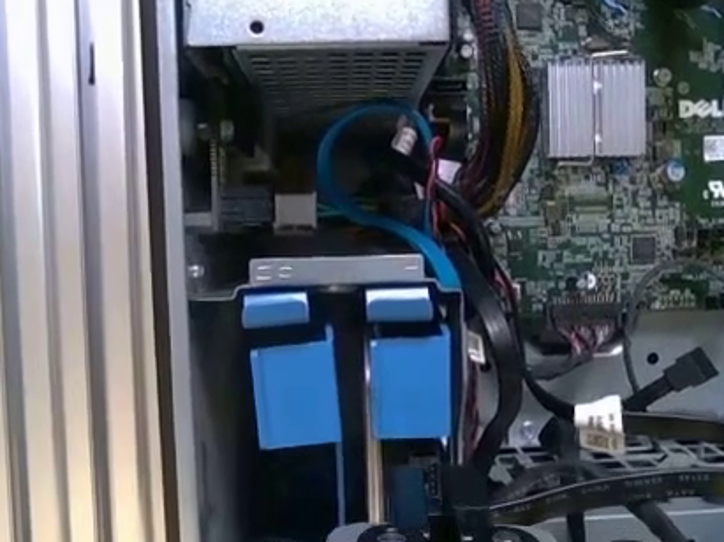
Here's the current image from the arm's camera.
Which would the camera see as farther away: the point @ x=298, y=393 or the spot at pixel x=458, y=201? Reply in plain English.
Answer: Between the point @ x=298, y=393 and the spot at pixel x=458, y=201, the object deeper in the scene is the spot at pixel x=458, y=201.
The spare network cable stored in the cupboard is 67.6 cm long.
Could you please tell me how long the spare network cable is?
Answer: The spare network cable is 67.6 cm long.
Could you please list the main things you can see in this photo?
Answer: There is a green circuit board, a metal box with a perforated side, two blue plastic tabs with blue latches, a flat blue cable, and several black cables.
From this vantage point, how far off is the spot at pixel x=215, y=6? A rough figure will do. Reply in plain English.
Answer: From the lens, the spot at pixel x=215, y=6 is about 163 mm away.
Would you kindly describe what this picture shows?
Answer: It shows the inside of an open Dell computer, with a green circuit board on the right, a metal box at the top, blue plastic parts in a bay below, and cables running between them.
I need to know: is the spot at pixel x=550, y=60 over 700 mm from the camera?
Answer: No.
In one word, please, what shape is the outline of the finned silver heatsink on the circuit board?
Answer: Square
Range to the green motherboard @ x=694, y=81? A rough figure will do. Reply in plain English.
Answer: In this image, the depth of the green motherboard @ x=694, y=81 is roughly 311 mm.
